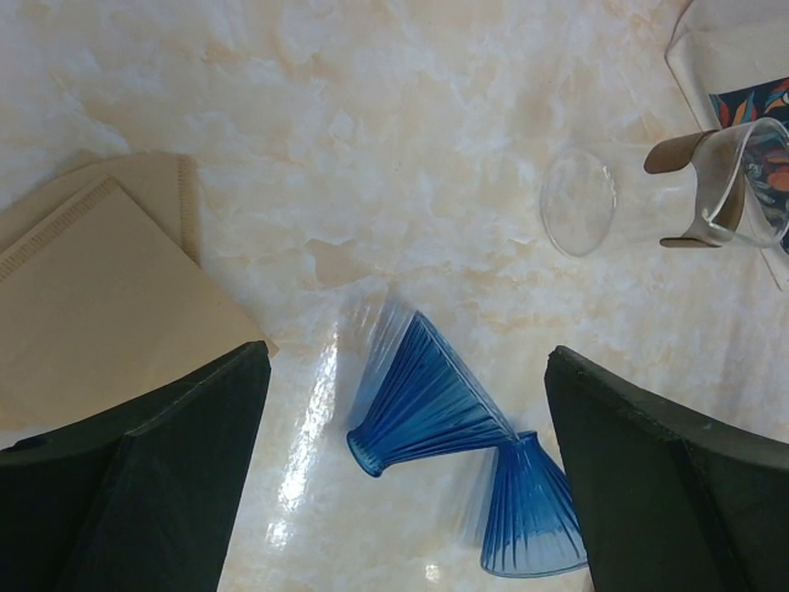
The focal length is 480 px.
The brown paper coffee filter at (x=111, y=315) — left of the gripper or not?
yes
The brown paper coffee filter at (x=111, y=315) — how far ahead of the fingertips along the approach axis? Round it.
The axial distance from the jaws to the brown paper coffee filter at (x=111, y=315) is 6 centimeters.
